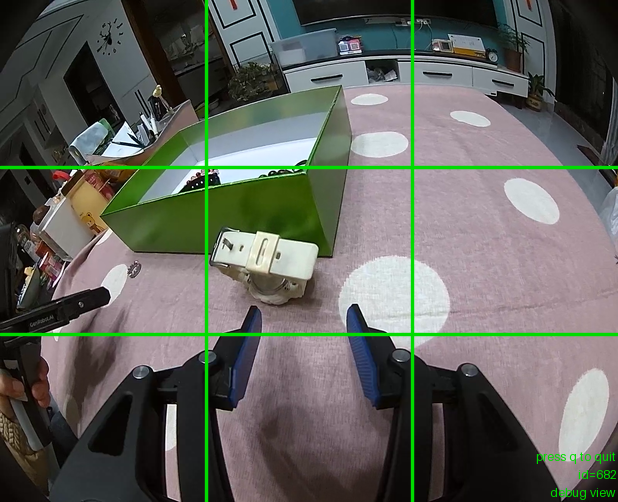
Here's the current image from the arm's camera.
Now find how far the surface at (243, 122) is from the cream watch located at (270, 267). From the cream watch located at (270, 267) to the surface at (243, 122) it is 11 in.
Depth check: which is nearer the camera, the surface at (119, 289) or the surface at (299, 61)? Of the two, the surface at (119, 289) and the surface at (299, 61), the one nearest the camera is the surface at (119, 289).
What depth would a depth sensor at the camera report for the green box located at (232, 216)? The green box located at (232, 216) lies at roughly 6 in from the camera.
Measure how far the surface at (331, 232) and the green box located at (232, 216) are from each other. The estimated distance from the green box located at (232, 216) to the surface at (331, 232) is 3 in.
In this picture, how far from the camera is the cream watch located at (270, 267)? The distance from the camera to the cream watch located at (270, 267) is 5 in.
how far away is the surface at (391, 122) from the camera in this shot The distance from the camera to the surface at (391, 122) is 12 in.
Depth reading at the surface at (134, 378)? Looking through the camera, the surface at (134, 378) is about 2 in away.
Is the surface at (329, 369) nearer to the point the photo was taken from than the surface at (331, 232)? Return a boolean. true
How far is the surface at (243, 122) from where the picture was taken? From the viewpoint of this photo, the surface at (243, 122) is 12 in away.
